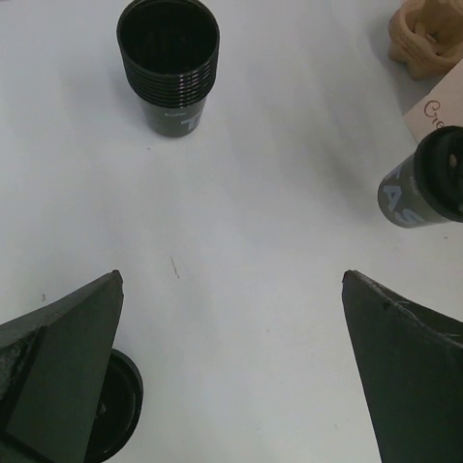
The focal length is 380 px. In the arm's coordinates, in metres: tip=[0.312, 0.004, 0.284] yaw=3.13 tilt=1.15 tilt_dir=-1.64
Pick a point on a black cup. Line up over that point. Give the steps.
Black cup: pixel (168, 38)
Going straight down, the gripper lands at: (206, 317)
Gap right in the image: about -0.044 m
Gap up in the image: about 0.263 m
Image right, in the arm's axes = (cos(yaw), sin(yaw)) = (cos(3.13), sin(3.13)) = (-1.000, 0.012)
Image up, in the arm's axes = (-sin(yaw), cos(yaw)) = (-0.012, -1.000)
Move = gap right * image right + gap up * image up = -0.044 * (-1.000, 0.012) + 0.263 * (-0.012, -1.000) = (0.041, -0.264) m
Target = tip + move = (0.312, 0.004) + (0.041, -0.264) = (0.353, -0.260) m
Length of the move = sqrt(0.041^2 + (-0.264)^2) = 0.267 m
Already lined up (within 0.02 m)? 0.267 >= 0.02, so no
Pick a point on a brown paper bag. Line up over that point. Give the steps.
Brown paper bag: pixel (458, 97)
Going straight down, the gripper lands at: (206, 317)
Gap right in the image: about 0.276 m
Gap up in the image: about 0.234 m
Image right, in the arm's axes = (cos(yaw), sin(yaw)) = (cos(3.13), sin(3.13)) = (-1.000, 0.012)
Image up, in the arm's axes = (-sin(yaw), cos(yaw)) = (-0.012, -1.000)
Move = gap right * image right + gap up * image up = 0.276 * (-1.000, 0.012) + 0.234 * (-0.012, -1.000) = (-0.279, -0.231) m
Target = tip + move = (0.312, 0.004) + (-0.279, -0.231) = (0.033, -0.227) m
Length of the move = sqrt((-0.279)^2 + (-0.231)^2) = 0.362 m
Already lined up (within 0.02 m)? 0.362 >= 0.02, so no
